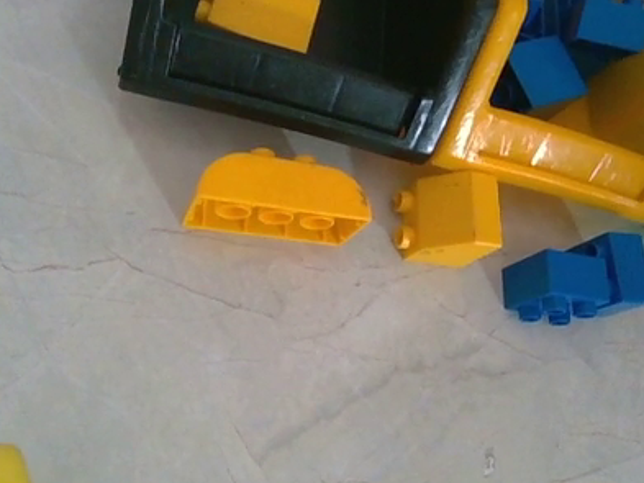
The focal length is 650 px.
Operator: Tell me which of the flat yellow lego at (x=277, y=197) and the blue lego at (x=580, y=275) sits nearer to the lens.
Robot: flat yellow lego
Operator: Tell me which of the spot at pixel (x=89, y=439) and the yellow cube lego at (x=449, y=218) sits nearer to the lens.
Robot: spot at pixel (x=89, y=439)
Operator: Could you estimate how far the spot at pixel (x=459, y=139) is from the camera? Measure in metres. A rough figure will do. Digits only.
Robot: 0.25
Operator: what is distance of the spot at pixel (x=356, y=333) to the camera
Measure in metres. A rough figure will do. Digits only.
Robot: 0.25
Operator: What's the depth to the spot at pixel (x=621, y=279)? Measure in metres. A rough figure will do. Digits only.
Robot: 0.27
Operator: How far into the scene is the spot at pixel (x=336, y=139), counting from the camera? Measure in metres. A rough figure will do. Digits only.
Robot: 0.25
